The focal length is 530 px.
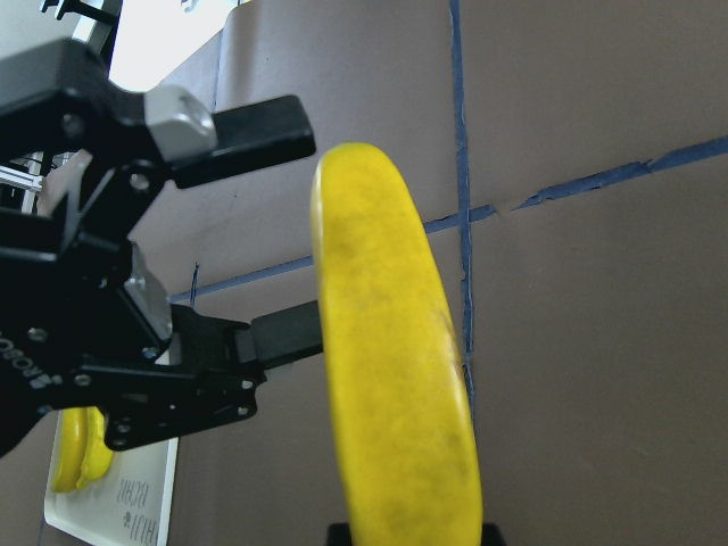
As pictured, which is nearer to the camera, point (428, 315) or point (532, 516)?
point (428, 315)

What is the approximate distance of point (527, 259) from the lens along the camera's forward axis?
358mm

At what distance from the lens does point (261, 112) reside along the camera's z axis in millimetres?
165

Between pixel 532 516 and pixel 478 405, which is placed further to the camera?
pixel 478 405

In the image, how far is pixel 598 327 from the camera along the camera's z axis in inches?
12.45

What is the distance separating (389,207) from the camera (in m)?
0.14

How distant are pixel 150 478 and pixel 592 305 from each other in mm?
555

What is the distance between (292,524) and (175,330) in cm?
30.3

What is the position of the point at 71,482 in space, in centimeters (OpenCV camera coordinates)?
(-41.9, 30.2, 74.7)

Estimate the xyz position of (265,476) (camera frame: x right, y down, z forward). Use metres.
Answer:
(-0.094, 0.192, 0.494)

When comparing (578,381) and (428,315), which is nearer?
(428,315)

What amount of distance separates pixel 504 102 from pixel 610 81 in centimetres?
7.7

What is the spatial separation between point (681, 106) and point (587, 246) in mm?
97

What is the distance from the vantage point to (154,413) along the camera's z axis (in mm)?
223

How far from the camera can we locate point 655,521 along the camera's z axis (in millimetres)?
275

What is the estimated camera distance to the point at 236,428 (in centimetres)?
54.1

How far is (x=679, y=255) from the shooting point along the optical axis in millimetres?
295

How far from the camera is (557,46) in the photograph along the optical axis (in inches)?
14.85

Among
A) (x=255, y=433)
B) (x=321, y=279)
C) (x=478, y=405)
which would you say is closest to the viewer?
(x=321, y=279)

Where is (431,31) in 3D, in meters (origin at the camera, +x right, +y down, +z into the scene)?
(0.059, -0.215, 0.470)

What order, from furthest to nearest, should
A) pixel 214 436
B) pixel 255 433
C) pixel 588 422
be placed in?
pixel 214 436 > pixel 255 433 > pixel 588 422

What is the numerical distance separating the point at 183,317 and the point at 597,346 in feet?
0.77

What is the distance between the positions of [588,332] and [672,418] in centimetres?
6.4
